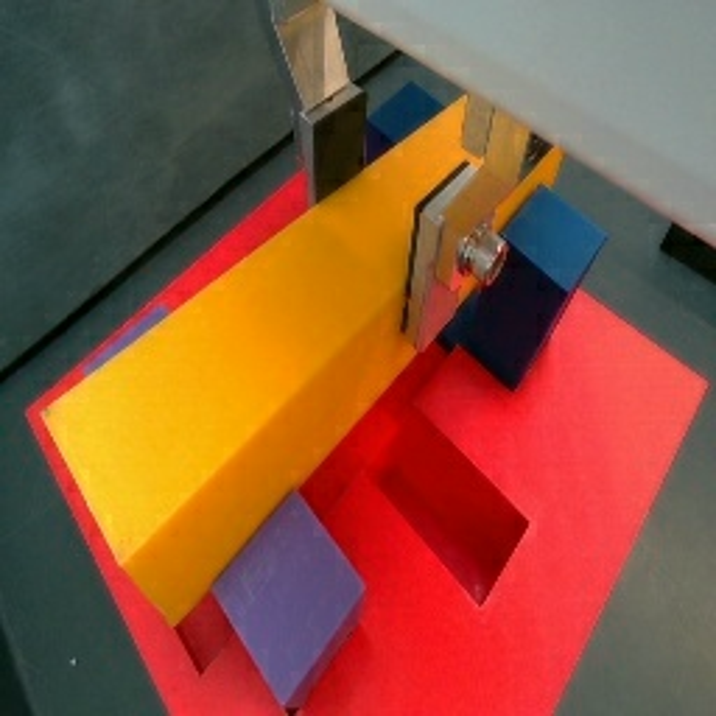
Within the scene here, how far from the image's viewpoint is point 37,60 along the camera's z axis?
288mm

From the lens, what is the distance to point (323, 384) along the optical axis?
0.370 ft

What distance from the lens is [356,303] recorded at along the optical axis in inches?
4.68

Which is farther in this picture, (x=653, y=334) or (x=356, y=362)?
(x=653, y=334)

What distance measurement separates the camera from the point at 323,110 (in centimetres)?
12.6

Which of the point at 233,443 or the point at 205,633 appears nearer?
the point at 233,443

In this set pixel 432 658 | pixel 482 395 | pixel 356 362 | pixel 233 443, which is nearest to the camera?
pixel 233 443

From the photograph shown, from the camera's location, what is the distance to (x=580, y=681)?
196mm

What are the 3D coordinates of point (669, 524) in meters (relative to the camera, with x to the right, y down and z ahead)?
(0.165, 0.063, 0.223)

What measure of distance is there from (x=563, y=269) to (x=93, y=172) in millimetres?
306

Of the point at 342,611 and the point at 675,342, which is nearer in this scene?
the point at 342,611

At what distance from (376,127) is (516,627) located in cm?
16.0

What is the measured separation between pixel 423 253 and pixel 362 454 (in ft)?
0.352

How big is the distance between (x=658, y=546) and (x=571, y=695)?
0.245 feet

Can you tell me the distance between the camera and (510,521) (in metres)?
0.185

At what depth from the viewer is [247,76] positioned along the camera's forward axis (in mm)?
356

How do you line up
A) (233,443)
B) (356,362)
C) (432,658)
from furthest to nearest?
(432,658), (356,362), (233,443)

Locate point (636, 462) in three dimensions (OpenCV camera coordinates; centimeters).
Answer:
(12.1, 3.2, 18.3)

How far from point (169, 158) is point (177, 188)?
18 millimetres

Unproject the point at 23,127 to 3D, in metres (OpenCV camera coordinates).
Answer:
(-0.214, -0.115, 0.285)

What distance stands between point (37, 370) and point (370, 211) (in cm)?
26.7

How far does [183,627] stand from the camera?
175mm

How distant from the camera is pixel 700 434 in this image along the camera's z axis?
0.243 meters
